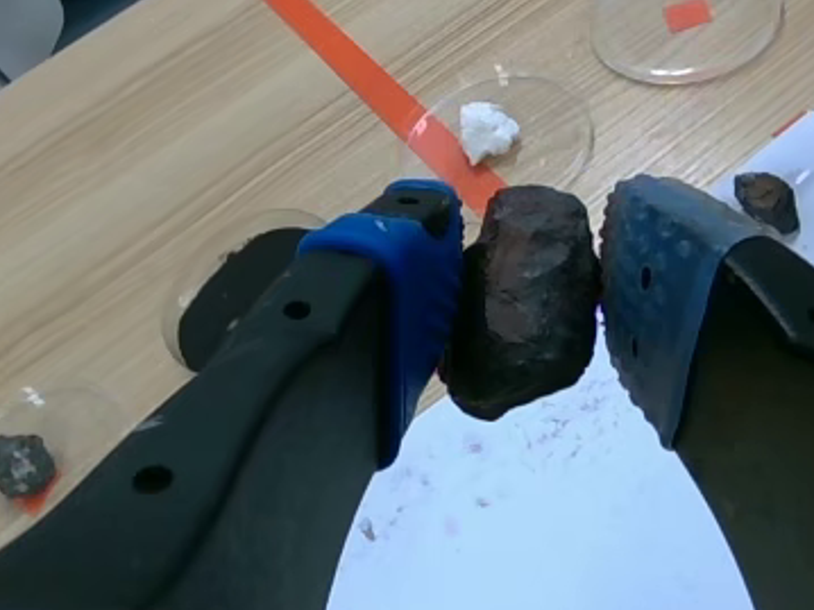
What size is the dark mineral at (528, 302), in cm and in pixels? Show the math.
Actual span ≈ 3.7 cm
Edge pixels: (505, 414), (553, 190)
Apparent span = √((553 − 505)² + (414 − 190)²) = 229 px
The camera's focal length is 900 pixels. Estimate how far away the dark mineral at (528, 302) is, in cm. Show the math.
Depth = focal length × actual span / apparent span = 900 × 3.7 / 229 = 14.5 cm
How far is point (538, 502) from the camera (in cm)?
30.7
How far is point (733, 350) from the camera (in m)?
0.108
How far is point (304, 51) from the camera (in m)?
0.501
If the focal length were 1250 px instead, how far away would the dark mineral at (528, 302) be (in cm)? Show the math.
Depth = focal length × actual span / apparent span = 1250 × 3.7 / 229 = 20.2 cm
